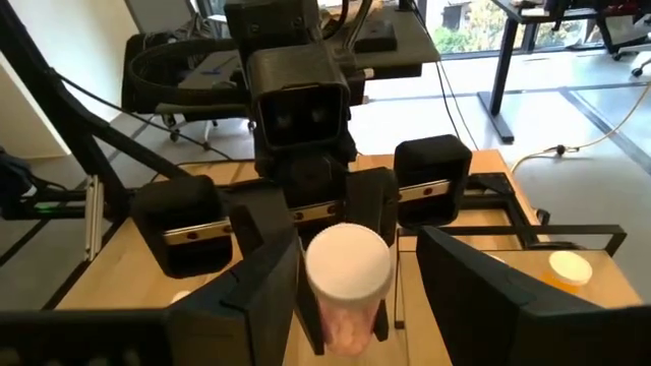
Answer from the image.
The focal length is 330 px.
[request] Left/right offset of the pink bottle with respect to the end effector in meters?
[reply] left: 0.005 m
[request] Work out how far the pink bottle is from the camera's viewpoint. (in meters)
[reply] approx. 0.095 m
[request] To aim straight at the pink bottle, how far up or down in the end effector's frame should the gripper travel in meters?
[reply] down: 0.001 m
